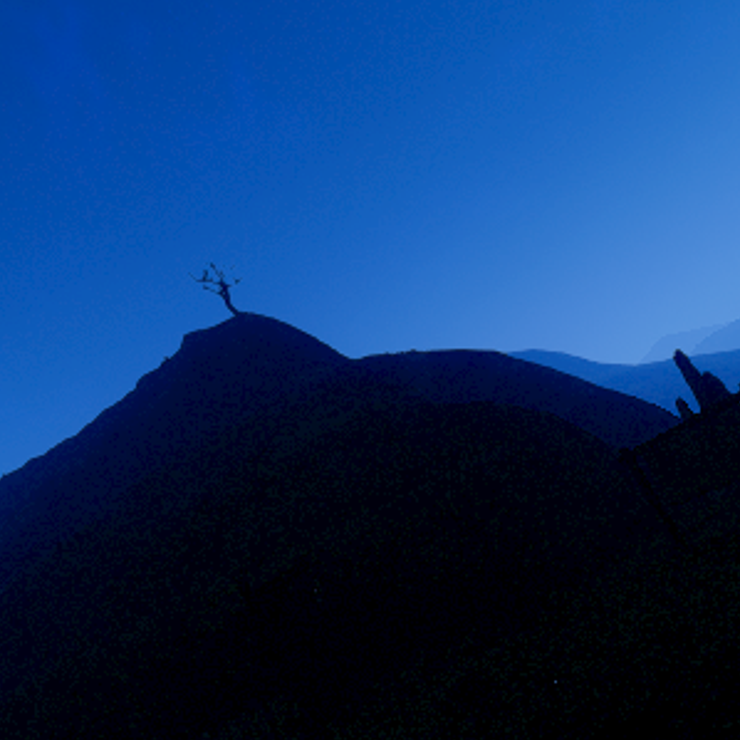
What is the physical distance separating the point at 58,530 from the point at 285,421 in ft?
45.6

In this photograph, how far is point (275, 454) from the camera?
1015 inches

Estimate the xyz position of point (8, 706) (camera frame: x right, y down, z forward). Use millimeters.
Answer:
(-9000, 8382, 18370)

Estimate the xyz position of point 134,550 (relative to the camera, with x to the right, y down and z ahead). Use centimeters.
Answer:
(-743, 574, 2408)

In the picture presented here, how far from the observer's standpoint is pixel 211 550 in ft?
72.4

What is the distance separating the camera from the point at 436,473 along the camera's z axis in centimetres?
2131

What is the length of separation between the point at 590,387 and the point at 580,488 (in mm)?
23185

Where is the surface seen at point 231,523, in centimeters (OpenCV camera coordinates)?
(-398, 443, 2205)

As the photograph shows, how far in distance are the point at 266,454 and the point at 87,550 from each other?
7571 mm

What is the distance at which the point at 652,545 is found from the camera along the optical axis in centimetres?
1813

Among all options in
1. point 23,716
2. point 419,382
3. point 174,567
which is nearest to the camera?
point 23,716

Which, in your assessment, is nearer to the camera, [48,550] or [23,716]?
[23,716]

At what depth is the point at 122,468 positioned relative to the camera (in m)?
40.3

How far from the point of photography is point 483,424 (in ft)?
74.9

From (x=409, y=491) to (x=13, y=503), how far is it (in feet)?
124

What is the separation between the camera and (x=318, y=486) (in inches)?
852

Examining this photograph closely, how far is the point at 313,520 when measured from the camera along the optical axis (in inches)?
813

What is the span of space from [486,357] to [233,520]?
925 inches

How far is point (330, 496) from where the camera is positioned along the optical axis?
21288 mm

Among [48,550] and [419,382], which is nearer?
[48,550]

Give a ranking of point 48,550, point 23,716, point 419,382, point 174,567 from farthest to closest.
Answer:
point 419,382 > point 48,550 > point 174,567 > point 23,716

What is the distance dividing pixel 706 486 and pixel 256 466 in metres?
14.7
